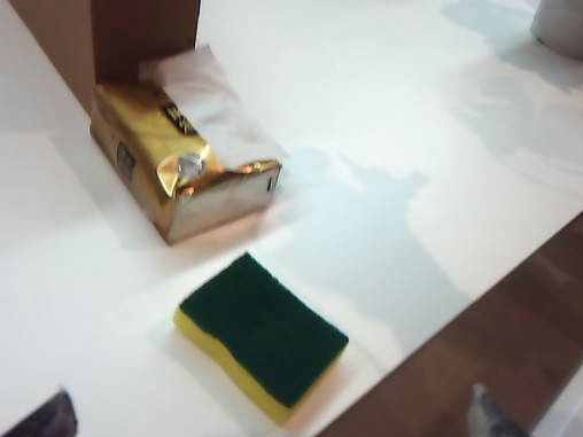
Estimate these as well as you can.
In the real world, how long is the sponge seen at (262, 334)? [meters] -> 0.101 meters
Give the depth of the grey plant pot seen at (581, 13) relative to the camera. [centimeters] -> 83.8 centimeters
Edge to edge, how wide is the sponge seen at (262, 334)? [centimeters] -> 6.9 centimeters
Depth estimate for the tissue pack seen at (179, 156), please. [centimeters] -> 39.2 centimeters
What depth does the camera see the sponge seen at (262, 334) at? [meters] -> 0.351 meters
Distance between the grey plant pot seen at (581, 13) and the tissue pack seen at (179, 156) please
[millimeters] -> 737 millimeters
